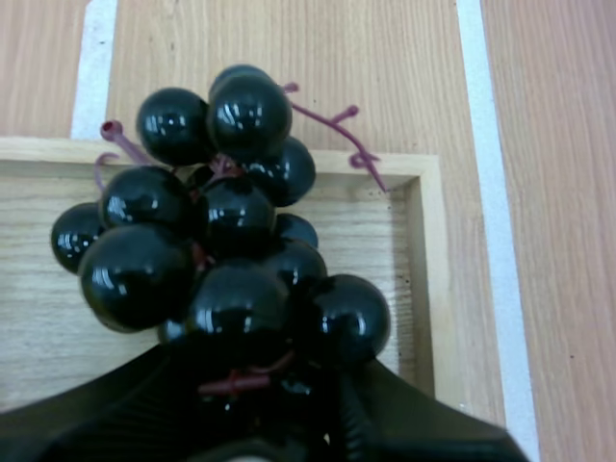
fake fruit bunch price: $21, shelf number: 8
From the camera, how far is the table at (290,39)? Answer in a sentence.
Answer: The table at (290,39) appears at a camera distance of 16.0 cm.
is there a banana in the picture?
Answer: no, there isn't
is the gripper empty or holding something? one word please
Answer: holding
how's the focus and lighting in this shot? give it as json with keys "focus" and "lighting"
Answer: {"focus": "a bit soft", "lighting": "bright"}
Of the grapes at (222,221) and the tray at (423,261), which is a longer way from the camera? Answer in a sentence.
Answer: Of the grapes at (222,221) and the tray at (423,261), the more distant from the viewpoint is the tray.
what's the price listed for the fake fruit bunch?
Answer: $21
